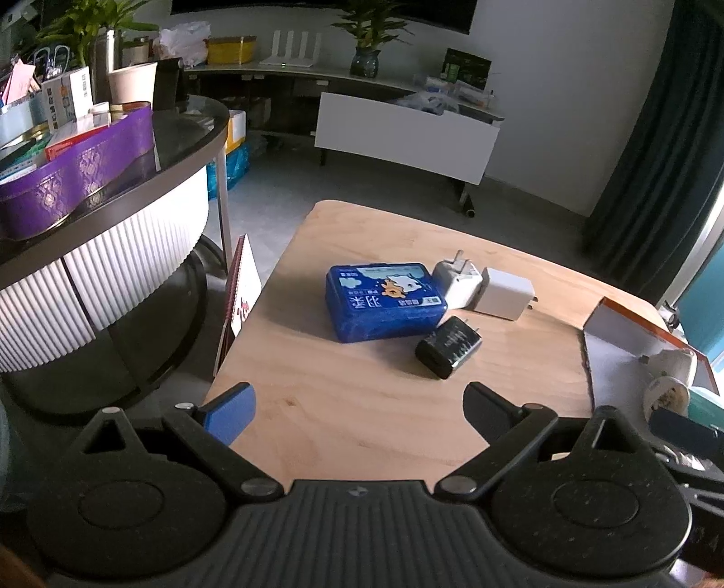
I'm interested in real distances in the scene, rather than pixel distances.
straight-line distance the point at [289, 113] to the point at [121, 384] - 1214 millimetres
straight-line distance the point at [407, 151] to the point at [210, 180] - 653 millimetres
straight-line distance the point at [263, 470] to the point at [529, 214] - 1544 millimetres
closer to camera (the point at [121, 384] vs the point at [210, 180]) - The point at [121, 384]
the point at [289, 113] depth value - 1231 millimetres
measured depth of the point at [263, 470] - 178 millimetres
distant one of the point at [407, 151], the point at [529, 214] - The point at [529, 214]
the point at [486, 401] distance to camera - 115 millimetres
